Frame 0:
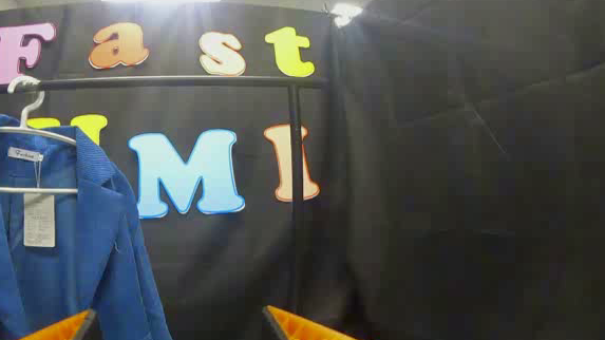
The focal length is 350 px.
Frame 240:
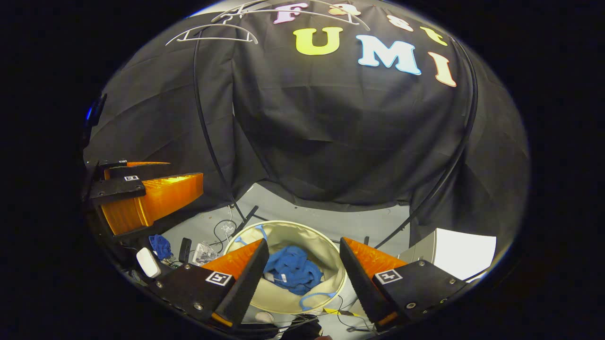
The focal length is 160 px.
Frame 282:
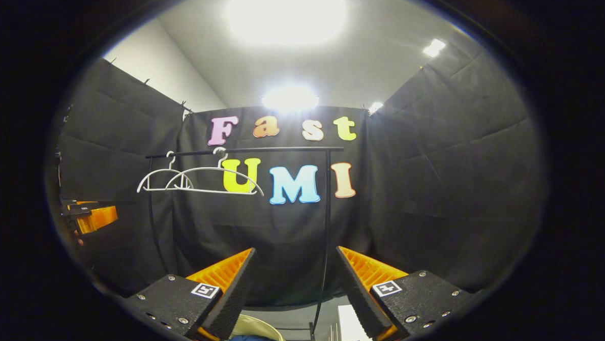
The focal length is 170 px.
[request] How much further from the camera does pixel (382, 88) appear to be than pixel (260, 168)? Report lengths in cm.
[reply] 119 cm
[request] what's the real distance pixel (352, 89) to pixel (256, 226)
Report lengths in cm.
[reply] 295 cm
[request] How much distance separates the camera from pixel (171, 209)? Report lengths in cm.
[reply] 98 cm
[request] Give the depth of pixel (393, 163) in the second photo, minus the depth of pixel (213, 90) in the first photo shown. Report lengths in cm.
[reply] -34 cm
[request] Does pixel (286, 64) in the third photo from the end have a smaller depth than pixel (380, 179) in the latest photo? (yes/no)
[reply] No
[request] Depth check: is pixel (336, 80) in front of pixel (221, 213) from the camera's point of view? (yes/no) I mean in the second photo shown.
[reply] Yes
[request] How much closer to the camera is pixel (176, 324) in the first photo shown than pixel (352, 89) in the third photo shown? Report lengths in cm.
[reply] 169 cm
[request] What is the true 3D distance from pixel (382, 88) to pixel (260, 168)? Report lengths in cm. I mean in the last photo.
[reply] 282 cm
